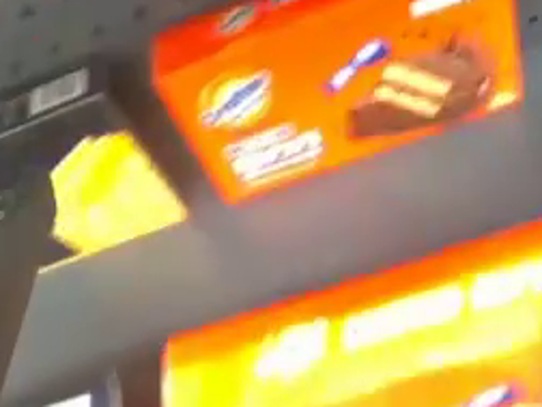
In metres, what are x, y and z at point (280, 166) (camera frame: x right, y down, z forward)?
(0.006, -0.021, 0.406)

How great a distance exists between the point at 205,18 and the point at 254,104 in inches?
2.01

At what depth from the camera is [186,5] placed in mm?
372

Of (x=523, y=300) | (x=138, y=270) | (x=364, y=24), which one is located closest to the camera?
(x=523, y=300)

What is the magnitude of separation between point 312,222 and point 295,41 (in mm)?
101

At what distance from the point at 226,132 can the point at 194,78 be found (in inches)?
1.52

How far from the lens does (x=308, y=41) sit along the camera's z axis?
349 mm

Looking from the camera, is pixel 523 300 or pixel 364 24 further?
pixel 364 24

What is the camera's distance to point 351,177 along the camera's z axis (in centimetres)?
40.5

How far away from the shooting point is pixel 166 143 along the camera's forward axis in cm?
41.9

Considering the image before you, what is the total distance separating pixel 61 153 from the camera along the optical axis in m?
0.372

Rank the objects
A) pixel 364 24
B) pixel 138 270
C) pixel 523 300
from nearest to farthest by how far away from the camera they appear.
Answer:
1. pixel 523 300
2. pixel 364 24
3. pixel 138 270

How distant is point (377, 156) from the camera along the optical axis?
0.408 metres

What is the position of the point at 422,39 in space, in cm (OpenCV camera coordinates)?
(7.6, -8.2, 35.8)

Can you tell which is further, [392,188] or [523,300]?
[392,188]

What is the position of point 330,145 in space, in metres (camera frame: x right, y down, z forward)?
(0.034, -0.032, 0.401)

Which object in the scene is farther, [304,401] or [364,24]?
[364,24]

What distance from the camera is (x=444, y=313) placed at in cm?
22.0

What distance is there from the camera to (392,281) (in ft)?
0.764

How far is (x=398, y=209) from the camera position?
1.245ft

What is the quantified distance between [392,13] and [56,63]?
17.7 centimetres

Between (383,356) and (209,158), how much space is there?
0.201 meters

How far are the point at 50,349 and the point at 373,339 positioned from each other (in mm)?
242
